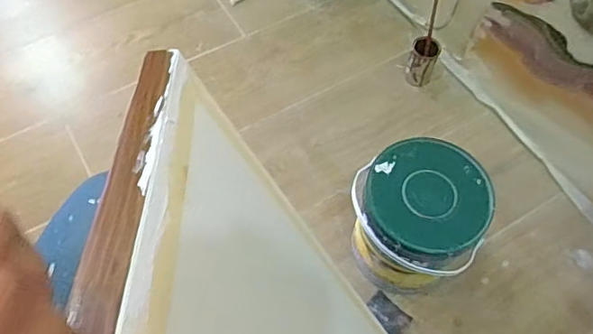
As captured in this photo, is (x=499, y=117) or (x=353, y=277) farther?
(x=499, y=117)

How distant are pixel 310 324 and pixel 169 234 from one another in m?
0.174

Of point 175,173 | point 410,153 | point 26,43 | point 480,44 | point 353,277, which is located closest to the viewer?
point 175,173

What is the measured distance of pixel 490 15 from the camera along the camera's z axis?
36.25 inches

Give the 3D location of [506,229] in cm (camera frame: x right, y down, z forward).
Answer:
(35.5, 10.6, 90.4)

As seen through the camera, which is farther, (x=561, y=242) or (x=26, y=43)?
(x=26, y=43)

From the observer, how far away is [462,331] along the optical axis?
2.725 ft

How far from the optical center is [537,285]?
869 mm

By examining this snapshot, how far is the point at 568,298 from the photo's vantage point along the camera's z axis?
0.866 m

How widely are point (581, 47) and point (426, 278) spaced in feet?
1.341

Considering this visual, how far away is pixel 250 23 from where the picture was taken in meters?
1.127

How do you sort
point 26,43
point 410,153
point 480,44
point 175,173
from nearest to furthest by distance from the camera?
point 175,173 → point 410,153 → point 480,44 → point 26,43

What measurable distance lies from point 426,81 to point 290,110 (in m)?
0.277

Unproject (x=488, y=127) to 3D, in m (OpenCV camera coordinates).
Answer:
(0.357, -0.073, 0.995)

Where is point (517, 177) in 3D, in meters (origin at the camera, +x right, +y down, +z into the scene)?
(0.388, 0.018, 0.935)

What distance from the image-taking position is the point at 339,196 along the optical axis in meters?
0.934

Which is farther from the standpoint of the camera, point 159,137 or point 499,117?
point 499,117

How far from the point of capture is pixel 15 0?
1157 millimetres

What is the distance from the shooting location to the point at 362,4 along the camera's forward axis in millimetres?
1156

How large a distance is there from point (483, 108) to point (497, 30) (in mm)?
161

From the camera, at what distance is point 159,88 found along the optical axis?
1.076 feet

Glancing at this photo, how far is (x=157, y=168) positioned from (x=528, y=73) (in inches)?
31.42

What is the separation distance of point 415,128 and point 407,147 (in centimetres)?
26.8
